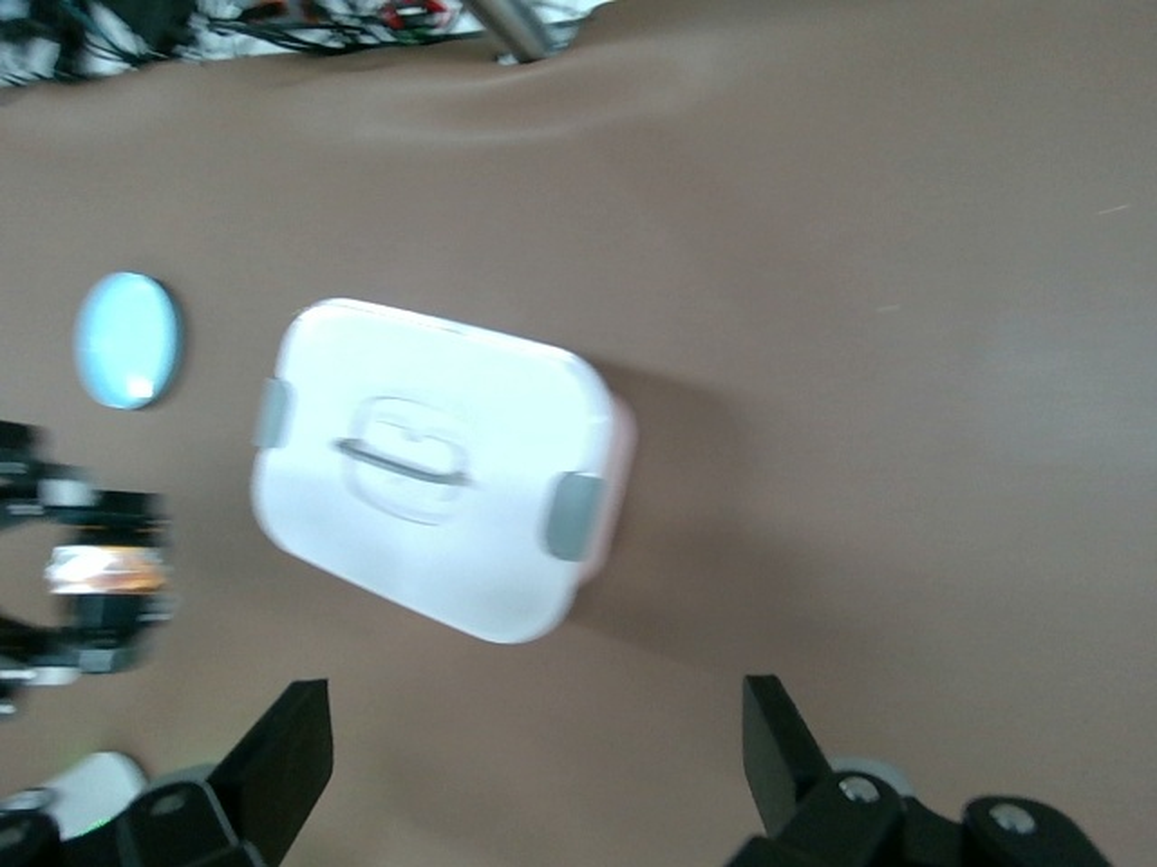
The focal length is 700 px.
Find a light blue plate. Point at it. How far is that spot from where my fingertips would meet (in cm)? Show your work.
Where the fingertips would meet: at (536, 690), depth ≈ 16.4 cm
Light blue plate: at (131, 320), depth ≈ 96.3 cm
Forward = object depth - fingertip depth = 96.3 - 16.4 = 79.9 cm
Right of the fingertips ≈ -61.7 cm
Down from the fingertips ≈ -22.1 cm
Distance = sqrt(forward^2 + right^2 + down^2) = sqrt(79.9^2 + (-61.7)^2 + (-22.1)^2) = 103.3 cm
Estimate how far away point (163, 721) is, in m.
0.93
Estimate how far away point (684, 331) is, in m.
0.66
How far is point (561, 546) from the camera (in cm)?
52.7
